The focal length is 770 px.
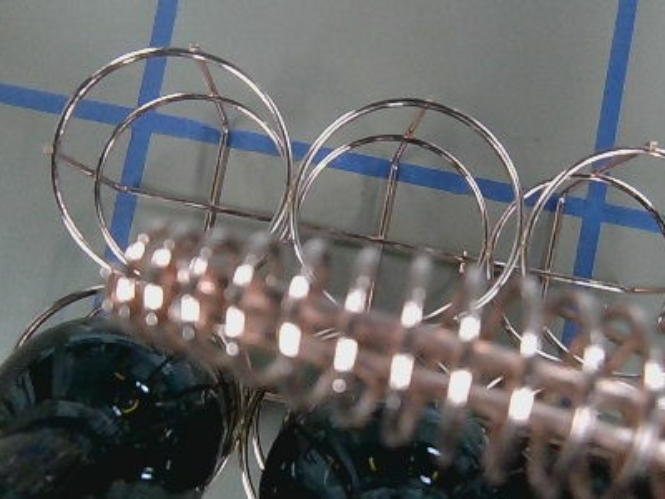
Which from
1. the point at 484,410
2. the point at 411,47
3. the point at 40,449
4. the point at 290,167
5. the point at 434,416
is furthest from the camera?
the point at 411,47

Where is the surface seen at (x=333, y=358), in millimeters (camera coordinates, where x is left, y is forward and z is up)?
(0, 149, -21)

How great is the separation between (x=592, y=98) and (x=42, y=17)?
28.7 centimetres

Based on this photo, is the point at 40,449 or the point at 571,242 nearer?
the point at 40,449

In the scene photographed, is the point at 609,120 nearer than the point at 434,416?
No

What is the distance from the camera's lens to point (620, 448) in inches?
5.40

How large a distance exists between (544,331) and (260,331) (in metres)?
0.262

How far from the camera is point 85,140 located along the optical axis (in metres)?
0.399

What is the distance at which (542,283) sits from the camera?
398mm

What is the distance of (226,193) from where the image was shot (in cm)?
39.7

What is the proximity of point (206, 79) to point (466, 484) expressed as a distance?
26.4 cm

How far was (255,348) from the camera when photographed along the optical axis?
0.527ft

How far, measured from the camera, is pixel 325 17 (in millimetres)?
407

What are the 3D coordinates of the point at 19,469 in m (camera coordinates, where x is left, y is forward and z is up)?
(0.061, 0.150, -0.043)

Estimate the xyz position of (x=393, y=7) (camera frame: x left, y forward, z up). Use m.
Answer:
(-0.032, 0.409, 0.126)

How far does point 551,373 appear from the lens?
0.140 metres

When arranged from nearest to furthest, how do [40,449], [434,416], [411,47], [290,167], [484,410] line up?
[484,410] < [40,449] < [434,416] < [290,167] < [411,47]

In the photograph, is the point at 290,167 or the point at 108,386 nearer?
the point at 108,386

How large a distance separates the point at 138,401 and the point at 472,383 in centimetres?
11.3

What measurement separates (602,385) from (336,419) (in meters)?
0.099

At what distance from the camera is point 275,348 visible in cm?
15.5

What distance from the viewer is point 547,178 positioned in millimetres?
404
